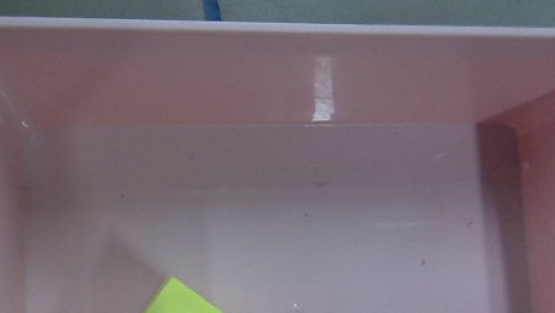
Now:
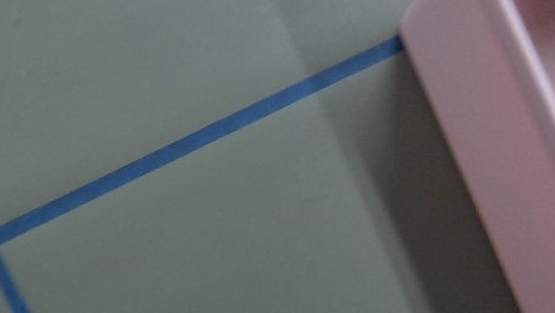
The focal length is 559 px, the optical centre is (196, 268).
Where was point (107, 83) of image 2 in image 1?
out of view
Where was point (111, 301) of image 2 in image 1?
out of view
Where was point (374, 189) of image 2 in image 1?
out of view
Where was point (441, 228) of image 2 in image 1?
out of view
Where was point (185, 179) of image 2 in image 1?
out of view
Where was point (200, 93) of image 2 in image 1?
out of view
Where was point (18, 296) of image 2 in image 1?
out of view
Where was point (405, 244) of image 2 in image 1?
out of view
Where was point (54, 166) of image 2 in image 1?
out of view
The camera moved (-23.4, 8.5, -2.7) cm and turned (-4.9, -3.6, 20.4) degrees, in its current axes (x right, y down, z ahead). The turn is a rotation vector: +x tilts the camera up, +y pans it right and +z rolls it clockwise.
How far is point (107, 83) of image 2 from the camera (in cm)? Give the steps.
Same point in image 1: out of view, so can't triangulate
Depth by eye ≈ 33.5 cm
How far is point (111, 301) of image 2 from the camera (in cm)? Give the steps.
Same point in image 1: out of view, so can't triangulate
Depth by eye ≈ 33.2 cm
